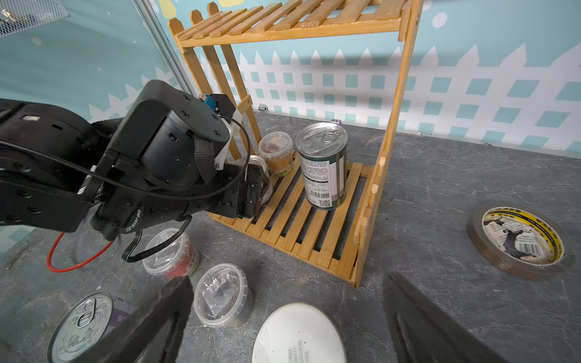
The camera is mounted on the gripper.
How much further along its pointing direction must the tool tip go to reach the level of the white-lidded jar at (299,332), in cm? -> 4.8 centimeters.
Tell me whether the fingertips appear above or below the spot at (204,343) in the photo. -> Above.
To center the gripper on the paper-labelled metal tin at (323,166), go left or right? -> Right.
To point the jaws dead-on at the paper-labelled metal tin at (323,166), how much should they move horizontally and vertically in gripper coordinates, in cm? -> Right: 5.3 centimeters / down: 3.3 centimeters.
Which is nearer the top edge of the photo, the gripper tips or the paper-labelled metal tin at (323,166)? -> The paper-labelled metal tin at (323,166).
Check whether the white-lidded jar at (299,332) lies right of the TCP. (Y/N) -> Y.
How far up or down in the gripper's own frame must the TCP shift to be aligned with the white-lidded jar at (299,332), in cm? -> Down: 12.2 centimeters.
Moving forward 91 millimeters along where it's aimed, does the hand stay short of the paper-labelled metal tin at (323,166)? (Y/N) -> Y.
